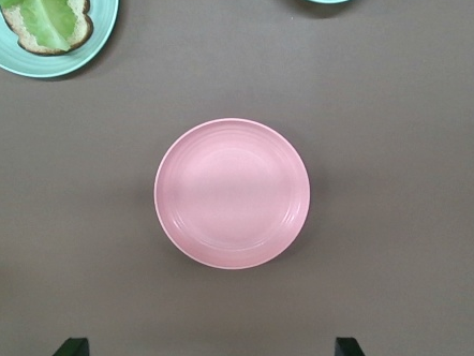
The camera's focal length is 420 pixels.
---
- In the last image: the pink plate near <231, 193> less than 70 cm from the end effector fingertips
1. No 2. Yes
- 2
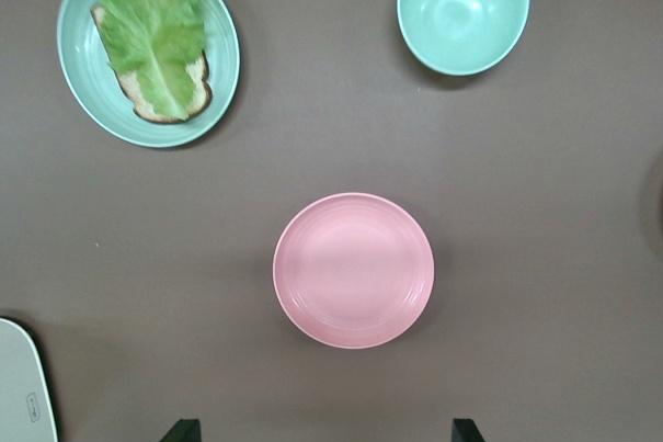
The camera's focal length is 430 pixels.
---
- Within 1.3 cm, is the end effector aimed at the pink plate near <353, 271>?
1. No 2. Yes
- 1
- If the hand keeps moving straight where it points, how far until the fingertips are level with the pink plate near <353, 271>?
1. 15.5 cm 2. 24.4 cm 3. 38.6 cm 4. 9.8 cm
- 3
